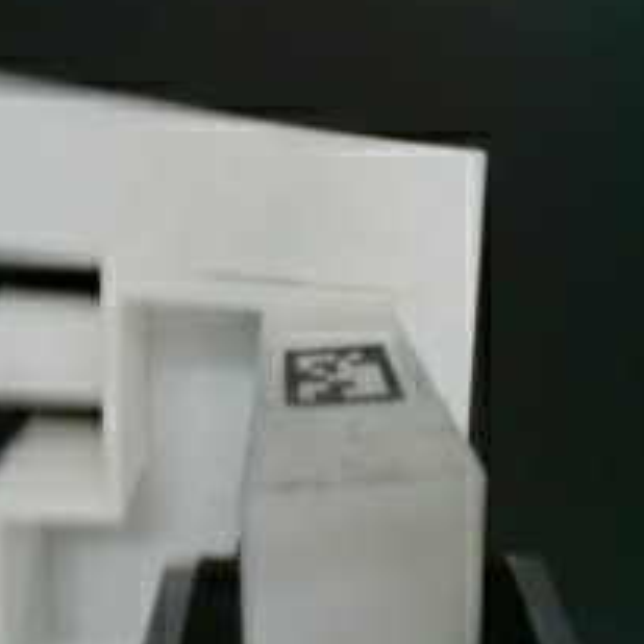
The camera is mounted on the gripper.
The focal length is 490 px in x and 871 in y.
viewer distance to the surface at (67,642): 14.9 centimeters
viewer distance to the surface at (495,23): 14.5 centimeters
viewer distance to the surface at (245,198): 11.8 centimeters
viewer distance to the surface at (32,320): 12.8 centimeters
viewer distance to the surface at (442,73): 14.5 centimeters
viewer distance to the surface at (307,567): 6.2 centimeters
